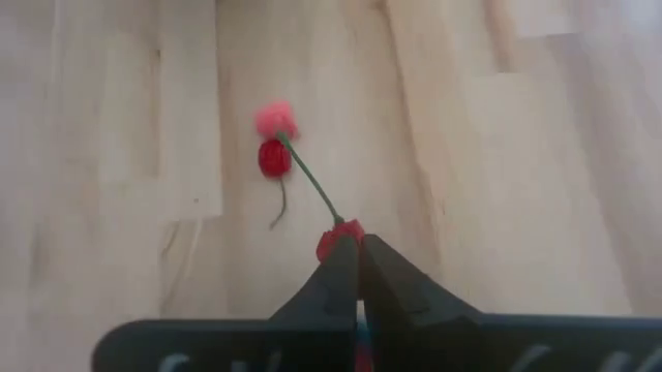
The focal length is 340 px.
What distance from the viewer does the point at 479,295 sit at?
20.5 cm

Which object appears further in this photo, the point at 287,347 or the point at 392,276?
the point at 392,276

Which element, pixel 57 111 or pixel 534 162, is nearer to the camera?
pixel 534 162

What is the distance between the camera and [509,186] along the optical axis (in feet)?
0.717

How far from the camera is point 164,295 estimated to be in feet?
0.712

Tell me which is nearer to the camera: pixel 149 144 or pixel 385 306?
pixel 385 306

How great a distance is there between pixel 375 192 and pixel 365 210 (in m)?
0.014

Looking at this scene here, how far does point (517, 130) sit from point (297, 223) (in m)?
0.162

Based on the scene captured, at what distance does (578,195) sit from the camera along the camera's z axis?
214 millimetres

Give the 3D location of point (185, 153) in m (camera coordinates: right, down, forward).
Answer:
(-0.102, -0.024, 0.239)

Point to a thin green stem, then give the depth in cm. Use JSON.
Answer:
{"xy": [311, 180], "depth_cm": 22.8}

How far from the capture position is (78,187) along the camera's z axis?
239 millimetres

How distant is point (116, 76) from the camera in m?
0.258

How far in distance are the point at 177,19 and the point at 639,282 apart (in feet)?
1.215

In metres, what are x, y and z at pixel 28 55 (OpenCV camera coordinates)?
(-0.242, -0.107, 0.269)

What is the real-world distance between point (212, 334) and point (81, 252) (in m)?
0.251

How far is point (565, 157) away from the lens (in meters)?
0.221

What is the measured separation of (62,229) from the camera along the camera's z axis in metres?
0.232
